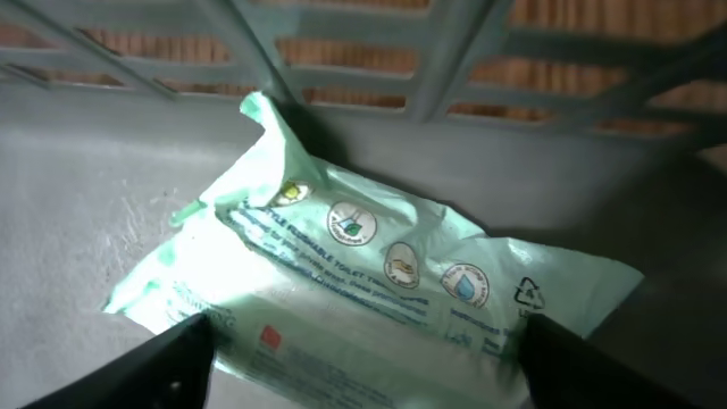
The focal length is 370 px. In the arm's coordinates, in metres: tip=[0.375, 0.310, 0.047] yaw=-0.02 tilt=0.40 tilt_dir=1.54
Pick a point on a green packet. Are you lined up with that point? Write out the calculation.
Green packet: pixel (365, 297)
Where the gripper would land: (362, 335)
Error right in the image ~ 0.001 m
Error up in the image ~ 0.012 m
Image right, in the arm's axes = (cos(yaw), sin(yaw)) = (cos(-0.02), sin(-0.02)) = (1.000, -0.020)
Image up, in the arm's axes = (-sin(yaw), cos(yaw)) = (0.020, 1.000)
Move = error right * image right + error up * image up = 0.001 * (1.000, -0.020) + 0.012 * (0.020, 1.000) = (0.001, 0.012) m
Goal = tip + move = (0.375, 0.310) + (0.001, 0.012) = (0.376, 0.322) m
Length of the move = sqrt(0.001**2 + 0.012**2) = 0.012 m
Lined up (within 0.02 m)? 0.012 < 0.02, so yes
